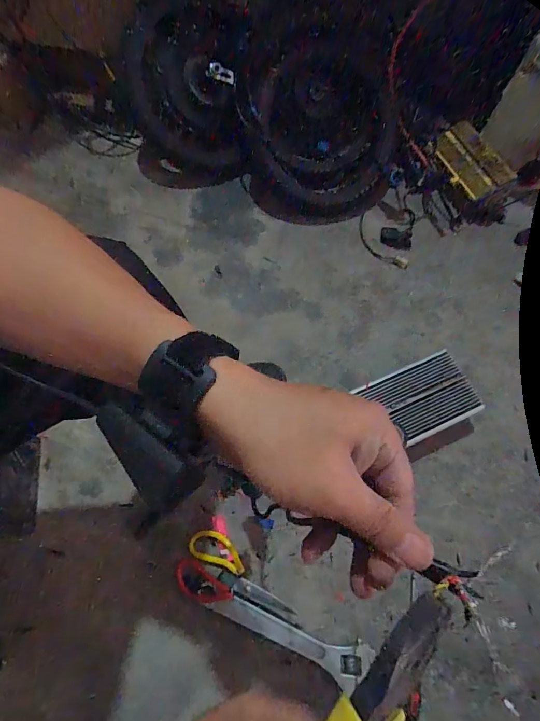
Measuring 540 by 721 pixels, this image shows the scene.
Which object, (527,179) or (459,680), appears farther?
(527,179)

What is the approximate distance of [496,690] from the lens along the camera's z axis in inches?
24.11

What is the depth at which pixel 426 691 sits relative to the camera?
61.9cm

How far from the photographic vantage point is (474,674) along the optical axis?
62.1cm

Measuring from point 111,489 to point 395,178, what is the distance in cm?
96.2

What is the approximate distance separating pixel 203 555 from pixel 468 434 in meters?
0.570

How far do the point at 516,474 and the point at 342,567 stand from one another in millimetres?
392

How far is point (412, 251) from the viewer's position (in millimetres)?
916

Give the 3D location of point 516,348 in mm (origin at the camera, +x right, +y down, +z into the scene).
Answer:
(529, -26, 801)

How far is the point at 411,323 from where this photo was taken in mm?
845

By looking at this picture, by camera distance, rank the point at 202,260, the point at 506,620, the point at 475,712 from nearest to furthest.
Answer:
the point at 475,712 < the point at 506,620 < the point at 202,260

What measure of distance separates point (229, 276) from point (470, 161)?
2.141ft

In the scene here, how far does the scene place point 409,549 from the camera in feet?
0.600

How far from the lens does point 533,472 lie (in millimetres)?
732

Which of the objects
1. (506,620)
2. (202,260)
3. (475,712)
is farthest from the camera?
(202,260)

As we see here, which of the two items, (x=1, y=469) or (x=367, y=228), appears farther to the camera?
(x=367, y=228)

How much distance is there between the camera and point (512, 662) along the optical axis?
64.0 cm

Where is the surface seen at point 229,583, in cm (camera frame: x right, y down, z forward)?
(-6.9, 38.6, 64.6)

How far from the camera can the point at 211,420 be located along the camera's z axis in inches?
7.58

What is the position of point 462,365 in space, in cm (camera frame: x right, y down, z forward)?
(41.8, 1.1, 81.3)

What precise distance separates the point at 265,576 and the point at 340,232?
0.766 metres

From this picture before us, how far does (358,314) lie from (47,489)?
72.5 cm

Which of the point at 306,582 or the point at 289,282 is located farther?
the point at 289,282
